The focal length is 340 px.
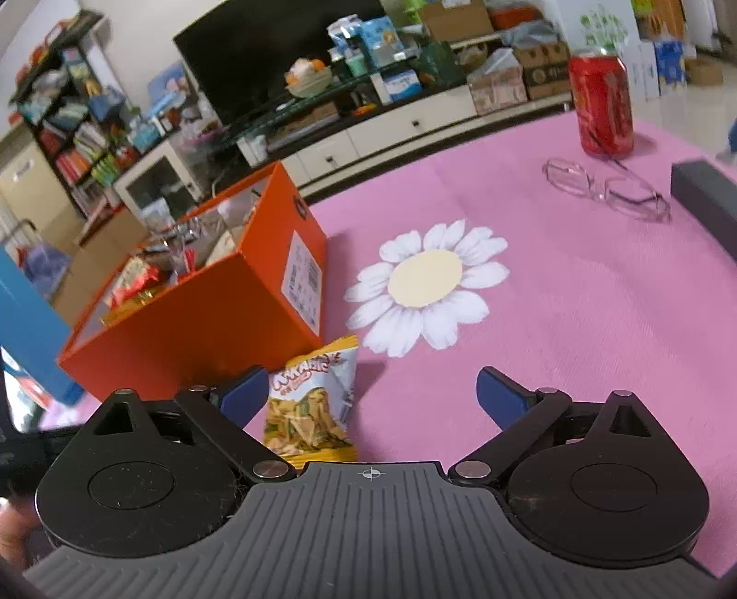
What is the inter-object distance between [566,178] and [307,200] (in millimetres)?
1347

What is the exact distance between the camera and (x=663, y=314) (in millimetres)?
152

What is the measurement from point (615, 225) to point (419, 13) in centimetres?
154.6

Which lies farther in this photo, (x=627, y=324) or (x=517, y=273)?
(x=517, y=273)

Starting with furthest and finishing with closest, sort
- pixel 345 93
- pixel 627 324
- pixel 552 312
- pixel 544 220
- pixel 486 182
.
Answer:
1. pixel 345 93
2. pixel 486 182
3. pixel 544 220
4. pixel 552 312
5. pixel 627 324

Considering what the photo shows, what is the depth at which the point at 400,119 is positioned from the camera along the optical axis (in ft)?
4.29

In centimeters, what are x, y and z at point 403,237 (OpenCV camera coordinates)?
(2.4, -4.9, 31.3)

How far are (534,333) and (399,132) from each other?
4.420 feet

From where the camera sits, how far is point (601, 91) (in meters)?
0.23

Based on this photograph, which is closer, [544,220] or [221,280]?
[221,280]

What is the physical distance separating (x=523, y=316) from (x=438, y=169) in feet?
0.83

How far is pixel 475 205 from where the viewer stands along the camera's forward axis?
0.31m

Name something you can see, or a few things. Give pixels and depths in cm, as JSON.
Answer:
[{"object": "printed daisy", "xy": [425, 286], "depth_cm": 25.5}, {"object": "chip bag", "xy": [313, 406], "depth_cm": 17.8}, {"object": "red can", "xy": [601, 106], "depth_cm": 23.9}]

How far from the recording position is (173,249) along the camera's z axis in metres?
0.26

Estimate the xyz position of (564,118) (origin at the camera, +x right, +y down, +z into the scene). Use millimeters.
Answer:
(257, -236, 376)

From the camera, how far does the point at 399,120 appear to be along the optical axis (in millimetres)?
1307

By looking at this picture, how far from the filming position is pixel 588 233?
22.3 cm

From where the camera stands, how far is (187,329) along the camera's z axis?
0.21 meters
